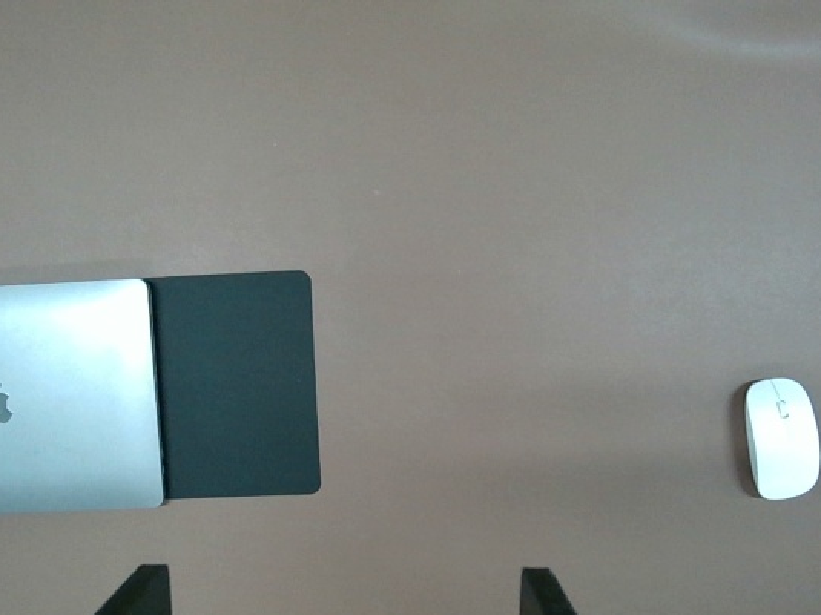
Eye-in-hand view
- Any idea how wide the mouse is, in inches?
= 2.4
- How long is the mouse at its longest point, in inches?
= 4.3
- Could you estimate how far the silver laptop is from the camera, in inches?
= 21.4
